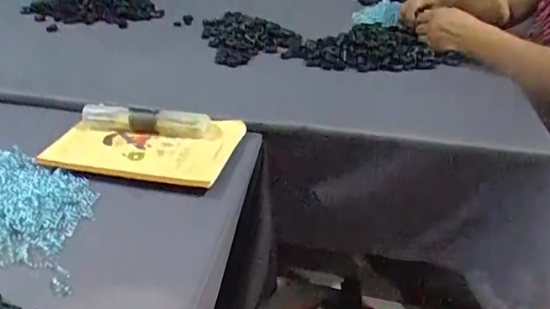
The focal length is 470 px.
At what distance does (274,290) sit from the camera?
0.894m

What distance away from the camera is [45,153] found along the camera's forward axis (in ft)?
1.825

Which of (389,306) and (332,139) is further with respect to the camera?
(389,306)

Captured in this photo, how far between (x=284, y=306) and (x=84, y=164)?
0.524m

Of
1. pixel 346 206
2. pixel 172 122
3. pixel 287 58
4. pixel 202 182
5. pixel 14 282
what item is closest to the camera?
pixel 14 282

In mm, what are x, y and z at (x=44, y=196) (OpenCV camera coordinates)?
(-237, 44, 483)

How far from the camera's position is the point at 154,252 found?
17.72 inches

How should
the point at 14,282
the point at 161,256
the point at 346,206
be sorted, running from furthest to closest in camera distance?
the point at 346,206
the point at 161,256
the point at 14,282

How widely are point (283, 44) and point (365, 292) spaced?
480mm

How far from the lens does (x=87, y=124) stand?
596 millimetres

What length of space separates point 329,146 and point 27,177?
36.6 centimetres

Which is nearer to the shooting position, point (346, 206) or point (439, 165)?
point (439, 165)

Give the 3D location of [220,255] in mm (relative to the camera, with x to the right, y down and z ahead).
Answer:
(-53, 99, 457)

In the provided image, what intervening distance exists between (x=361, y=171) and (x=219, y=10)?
0.706 metres

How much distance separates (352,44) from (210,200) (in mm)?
442

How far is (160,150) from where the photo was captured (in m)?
0.565

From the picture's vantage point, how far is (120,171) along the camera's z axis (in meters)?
0.522

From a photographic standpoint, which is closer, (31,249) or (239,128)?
(31,249)

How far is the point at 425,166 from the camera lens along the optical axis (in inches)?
24.83

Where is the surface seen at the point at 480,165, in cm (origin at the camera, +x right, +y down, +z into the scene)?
(27.0, 1.5, 61.6)

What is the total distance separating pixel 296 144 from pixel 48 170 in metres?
0.309

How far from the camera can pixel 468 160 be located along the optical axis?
61.1cm

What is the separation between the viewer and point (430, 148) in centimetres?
59.4
